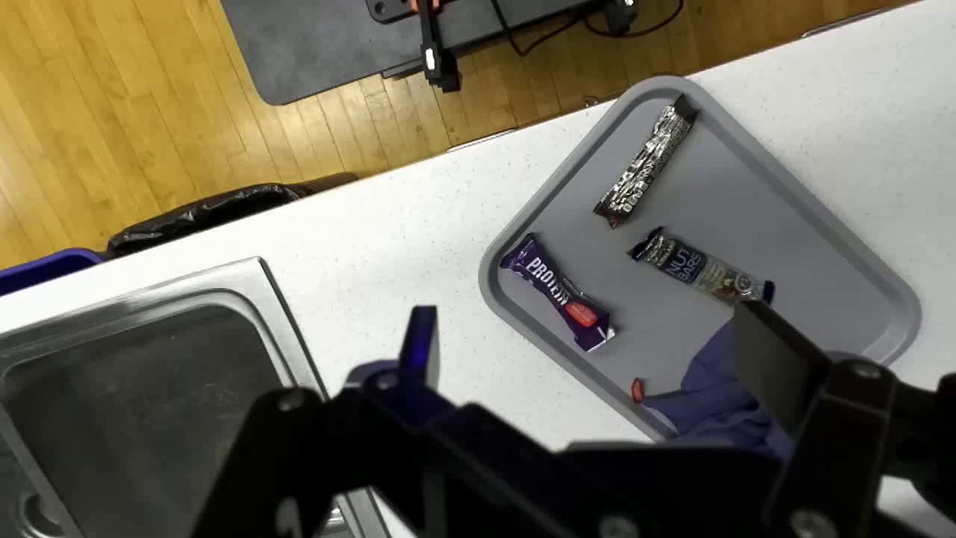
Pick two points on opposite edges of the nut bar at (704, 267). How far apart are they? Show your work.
Physical size ≈ 3.7 cm
Edge pixels: (695, 287), (710, 255)
Apparent size = √((710 - 695)² + (287 - 255)²) = 35 px
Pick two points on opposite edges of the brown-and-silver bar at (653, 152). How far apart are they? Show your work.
Physical size ≈ 13.1 cm
Edge pixels: (607, 219), (688, 104)
Apparent size = √((688 - 607)² + (219 - 104)²) = 141 px
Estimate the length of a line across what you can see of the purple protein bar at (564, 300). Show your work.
Physical size ≈ 14.2 cm
Edge pixels: (514, 247), (604, 341)
Apparent size = √((604 - 514)² + (341 - 247)²) = 130 px
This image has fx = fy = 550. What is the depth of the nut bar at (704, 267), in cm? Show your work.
Depth = focal length × physical size / apparent size = 550 × 3.7 / 35 = 58.1 cm
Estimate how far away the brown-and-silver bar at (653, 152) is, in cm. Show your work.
Depth = focal length × physical size / apparent size = 550 × 13.1 / 141 = 51.1 cm
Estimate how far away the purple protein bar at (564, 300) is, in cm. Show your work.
Depth = focal length × physical size / apparent size = 550 × 14.2 / 130 = 60.1 cm
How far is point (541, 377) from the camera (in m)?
0.633
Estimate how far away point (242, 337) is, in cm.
64.3
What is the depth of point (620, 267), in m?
0.588
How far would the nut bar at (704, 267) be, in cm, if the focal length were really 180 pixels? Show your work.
Depth = focal length × physical size / apparent size = 180 × 3.7 / 35 = 19.0 cm
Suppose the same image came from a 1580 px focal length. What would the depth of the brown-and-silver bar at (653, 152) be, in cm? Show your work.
Depth = focal length × physical size / apparent size = 1580 × 13.1 / 141 = 146.8 cm
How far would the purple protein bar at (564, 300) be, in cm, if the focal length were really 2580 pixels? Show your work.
Depth = focal length × physical size / apparent size = 2580 × 14.2 / 130 = 281.8 cm
